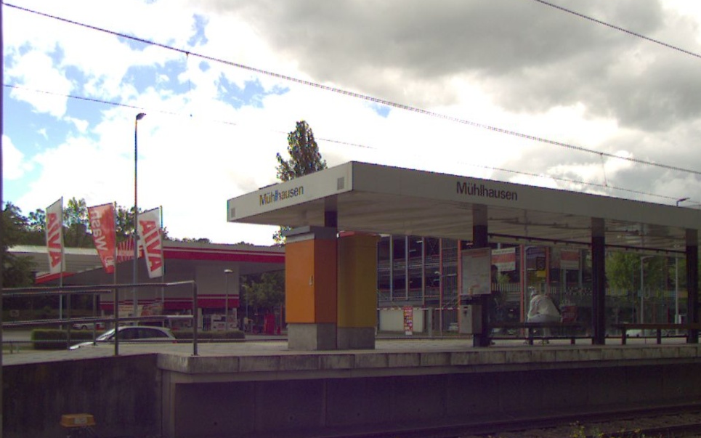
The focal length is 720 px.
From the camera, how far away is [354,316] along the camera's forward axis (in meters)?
12.4

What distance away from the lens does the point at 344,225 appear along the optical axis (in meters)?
15.6

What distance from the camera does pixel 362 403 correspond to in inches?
423

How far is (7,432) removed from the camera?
805cm

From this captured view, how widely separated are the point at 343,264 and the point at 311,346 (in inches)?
108

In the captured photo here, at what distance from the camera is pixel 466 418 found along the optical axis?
37.3 ft

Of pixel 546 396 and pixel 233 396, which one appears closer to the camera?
pixel 233 396

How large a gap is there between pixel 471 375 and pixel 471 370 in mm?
75

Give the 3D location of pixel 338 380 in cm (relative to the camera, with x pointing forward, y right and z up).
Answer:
(1051, -17, -231)

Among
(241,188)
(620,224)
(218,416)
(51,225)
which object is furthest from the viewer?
(51,225)

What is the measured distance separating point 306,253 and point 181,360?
3.92 meters

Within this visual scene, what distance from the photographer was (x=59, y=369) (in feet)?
27.9

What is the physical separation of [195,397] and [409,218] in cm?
675

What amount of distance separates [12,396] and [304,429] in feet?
12.9

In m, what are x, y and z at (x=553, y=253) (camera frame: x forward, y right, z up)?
(66.80, 17.94, -3.18)

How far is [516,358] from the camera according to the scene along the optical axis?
473 inches

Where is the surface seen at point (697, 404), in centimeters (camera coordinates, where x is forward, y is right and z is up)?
(1342, 619, -322)

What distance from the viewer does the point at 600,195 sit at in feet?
46.8

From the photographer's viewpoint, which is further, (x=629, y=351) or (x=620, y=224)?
(x=620, y=224)

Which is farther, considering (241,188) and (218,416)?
(241,188)

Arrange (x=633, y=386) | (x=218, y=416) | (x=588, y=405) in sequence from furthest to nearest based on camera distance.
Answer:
1. (x=633, y=386)
2. (x=588, y=405)
3. (x=218, y=416)

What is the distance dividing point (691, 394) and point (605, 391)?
7.30ft

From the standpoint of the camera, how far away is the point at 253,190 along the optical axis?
1283 centimetres
